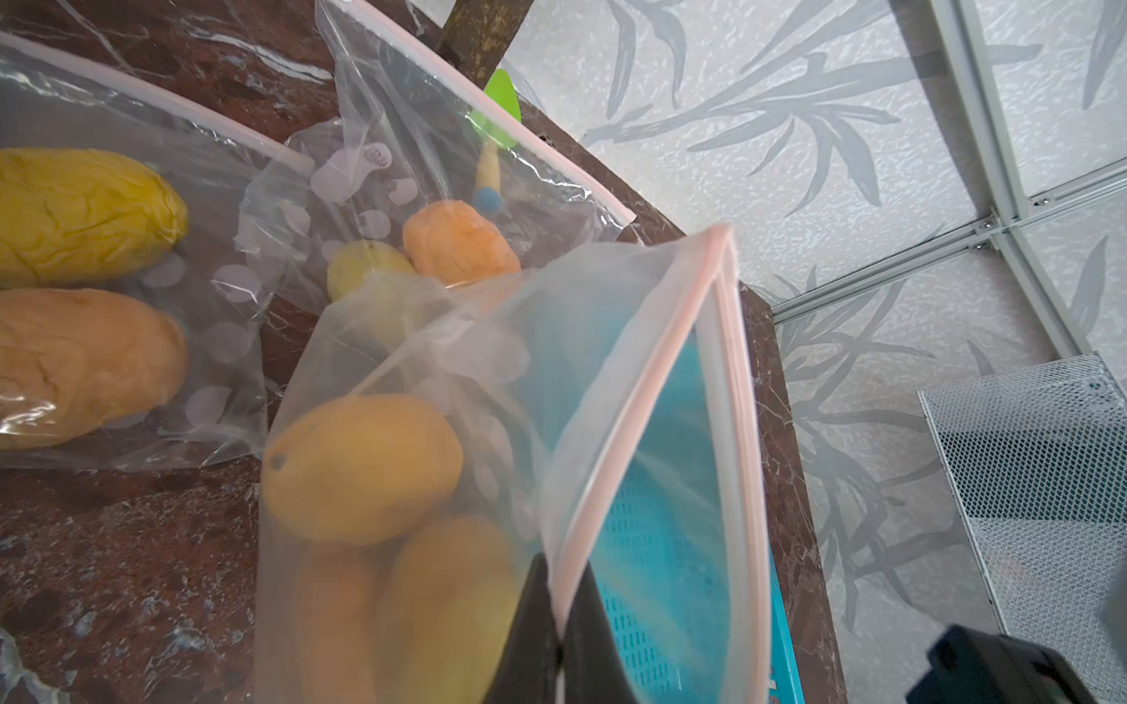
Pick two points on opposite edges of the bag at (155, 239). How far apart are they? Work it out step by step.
True size ≈ 22.2 cm
Opposite edges: (155, 87), (155, 468)
Size in the image = 468 - 87 = 381 px
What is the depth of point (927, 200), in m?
0.665
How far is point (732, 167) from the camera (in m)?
0.639
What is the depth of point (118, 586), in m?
0.191
